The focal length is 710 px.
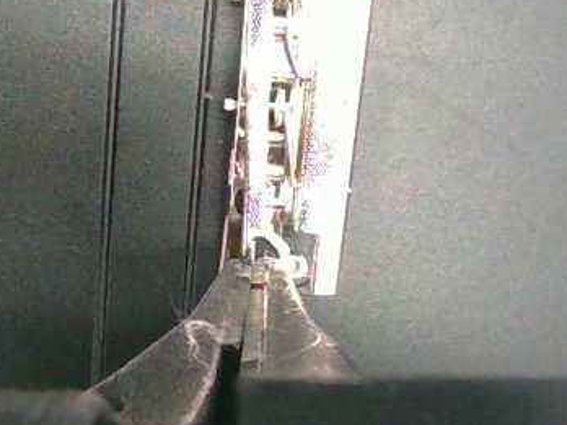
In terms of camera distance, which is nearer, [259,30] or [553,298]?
[259,30]

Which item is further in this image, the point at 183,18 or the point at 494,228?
the point at 494,228

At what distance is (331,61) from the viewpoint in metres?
0.159

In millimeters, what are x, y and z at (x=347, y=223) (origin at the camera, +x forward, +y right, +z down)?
(170, 15, 3)

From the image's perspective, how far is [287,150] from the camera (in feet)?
0.528

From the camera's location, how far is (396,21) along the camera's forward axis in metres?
0.161

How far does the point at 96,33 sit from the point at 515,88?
98 millimetres

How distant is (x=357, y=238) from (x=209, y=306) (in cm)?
6.4

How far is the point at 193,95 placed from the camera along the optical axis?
158mm

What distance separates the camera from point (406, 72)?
0.538ft

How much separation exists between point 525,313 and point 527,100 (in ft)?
0.178

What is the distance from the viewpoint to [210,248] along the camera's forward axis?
16.6 cm

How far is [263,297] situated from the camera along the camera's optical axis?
11.8cm

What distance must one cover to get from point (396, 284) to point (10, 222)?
0.092 m

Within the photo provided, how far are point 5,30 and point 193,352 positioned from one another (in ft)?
0.310

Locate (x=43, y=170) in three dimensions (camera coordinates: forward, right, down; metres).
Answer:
(0.158, -0.054, -0.010)

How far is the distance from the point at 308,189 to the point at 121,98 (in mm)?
47

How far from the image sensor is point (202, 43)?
0.514ft

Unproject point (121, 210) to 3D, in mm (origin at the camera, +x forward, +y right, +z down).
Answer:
(162, -37, 0)

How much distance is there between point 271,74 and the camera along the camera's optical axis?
15.3 centimetres

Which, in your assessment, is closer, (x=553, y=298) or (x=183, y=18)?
(x=183, y=18)
